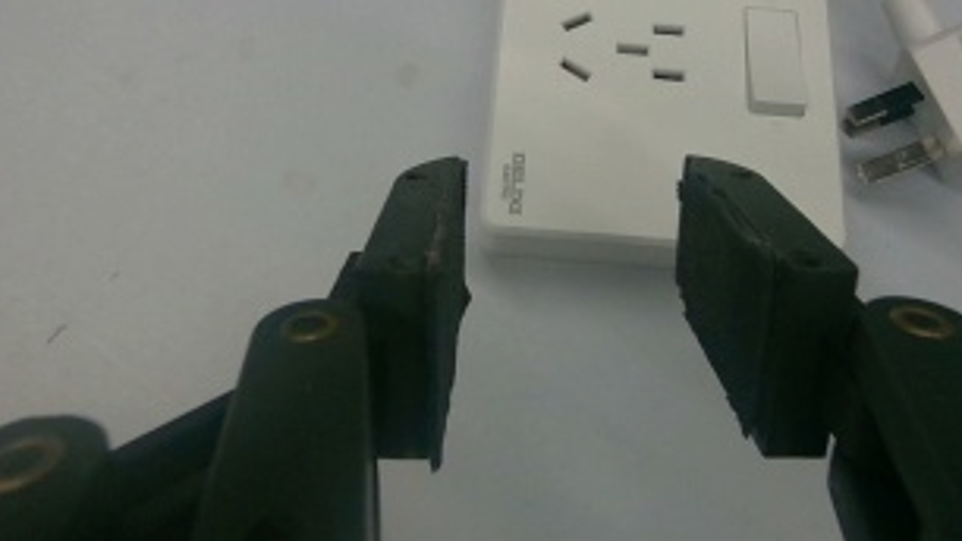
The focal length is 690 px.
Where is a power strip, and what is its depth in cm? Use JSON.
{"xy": [668, 55], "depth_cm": 17.2}
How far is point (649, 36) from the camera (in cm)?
17.4
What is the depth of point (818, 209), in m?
0.160
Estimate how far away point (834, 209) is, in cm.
16.0
